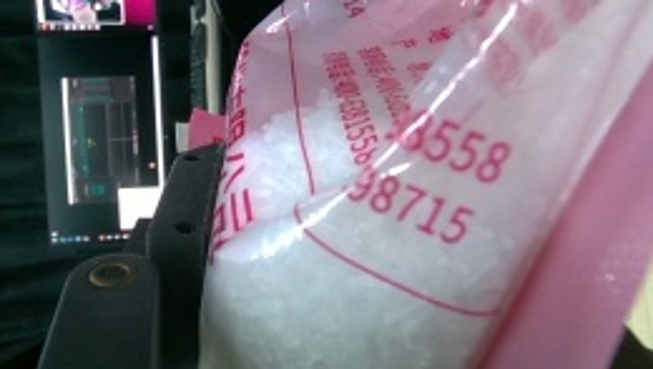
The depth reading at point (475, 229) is 6.0 centimetres.
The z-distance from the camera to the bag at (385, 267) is 6.3 centimetres.
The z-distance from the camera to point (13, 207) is 213.7 centimetres.
